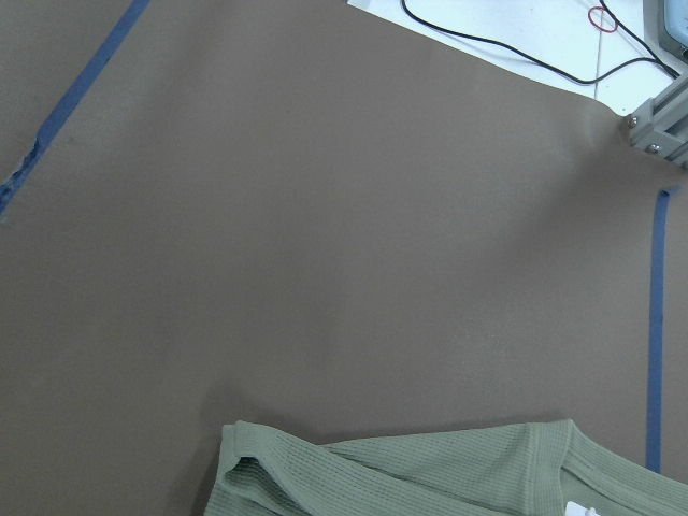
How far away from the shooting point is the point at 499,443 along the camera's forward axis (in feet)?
0.899

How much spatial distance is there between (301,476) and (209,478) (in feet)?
0.145

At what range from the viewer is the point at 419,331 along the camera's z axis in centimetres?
29.0

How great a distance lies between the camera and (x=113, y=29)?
324 mm

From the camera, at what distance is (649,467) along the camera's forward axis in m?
0.290

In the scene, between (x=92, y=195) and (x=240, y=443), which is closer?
(x=240, y=443)

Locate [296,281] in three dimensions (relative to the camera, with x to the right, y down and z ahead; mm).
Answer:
(-28, 12, 286)

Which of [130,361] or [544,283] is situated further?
[544,283]

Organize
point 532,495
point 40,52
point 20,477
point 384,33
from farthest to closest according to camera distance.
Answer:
point 384,33 → point 40,52 → point 532,495 → point 20,477

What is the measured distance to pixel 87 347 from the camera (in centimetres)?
24.8

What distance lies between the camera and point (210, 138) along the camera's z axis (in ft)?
1.014

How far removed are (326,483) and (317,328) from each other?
0.079 metres

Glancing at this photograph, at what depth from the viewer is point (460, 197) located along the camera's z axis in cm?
33.4

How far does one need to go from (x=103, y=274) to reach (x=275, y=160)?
4.73 inches

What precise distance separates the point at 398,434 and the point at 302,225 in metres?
0.131

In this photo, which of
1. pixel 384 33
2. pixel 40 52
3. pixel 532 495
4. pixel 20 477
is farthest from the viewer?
pixel 384 33

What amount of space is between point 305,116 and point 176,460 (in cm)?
21.9

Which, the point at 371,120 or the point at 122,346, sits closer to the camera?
the point at 122,346

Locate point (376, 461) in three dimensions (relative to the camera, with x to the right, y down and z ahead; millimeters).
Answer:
(17, 103, 258)

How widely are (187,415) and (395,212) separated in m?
0.169

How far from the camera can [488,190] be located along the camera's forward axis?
341 mm

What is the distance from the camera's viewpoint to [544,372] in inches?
11.73

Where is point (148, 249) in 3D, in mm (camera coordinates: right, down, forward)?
(-107, -6, 274)
